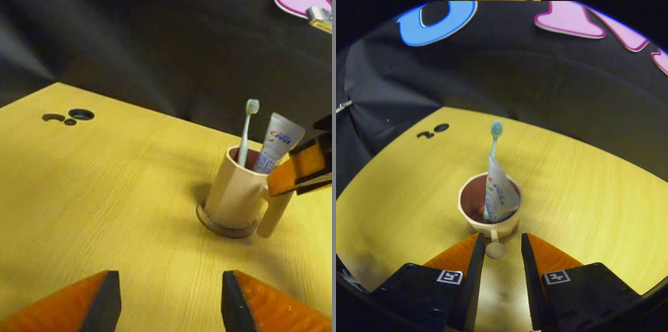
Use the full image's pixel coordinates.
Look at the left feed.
I'm trying to figure out if the toothpaste tube at <281, 140> or the spot at <163, 50> is closer to the camera. Which?
Answer:
I'd say the toothpaste tube at <281, 140>.
I'm trying to figure out if the dark round coaster at <223, 230> or the spot at <200, 140> is closer to the camera. Which?
Answer:
I'd say the dark round coaster at <223, 230>.
I'm trying to figure out if the spot at <140, 110> or the spot at <6, 171> is closer to the camera. Which?
Answer:
I'd say the spot at <6, 171>.
The spot at <280, 73> is how far from the camera (inches)?
Answer:
The depth is 23.4 inches.
